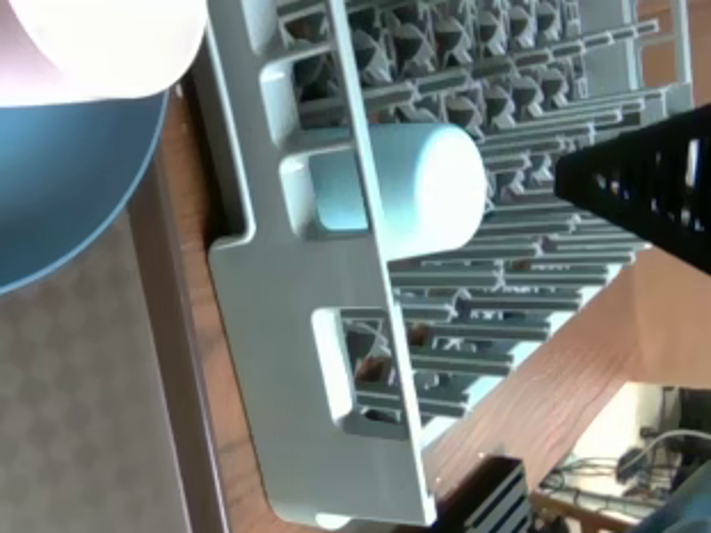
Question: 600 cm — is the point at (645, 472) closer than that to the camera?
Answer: yes

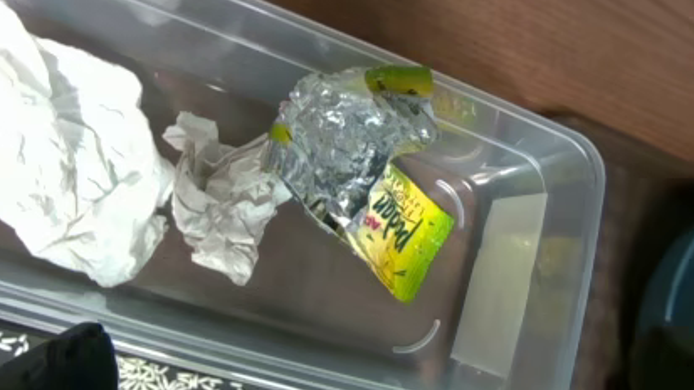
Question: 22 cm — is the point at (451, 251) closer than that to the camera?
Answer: no

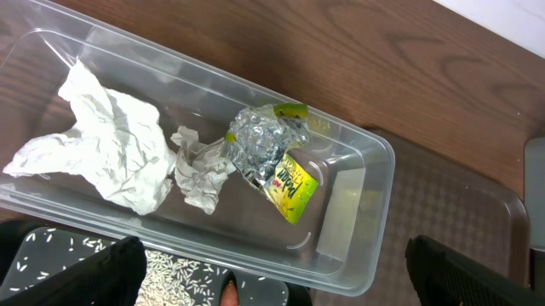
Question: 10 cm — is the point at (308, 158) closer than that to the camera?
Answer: no

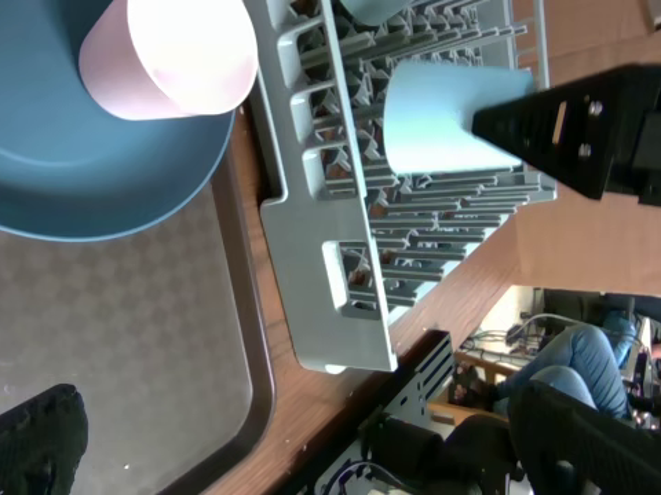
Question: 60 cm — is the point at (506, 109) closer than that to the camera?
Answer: yes

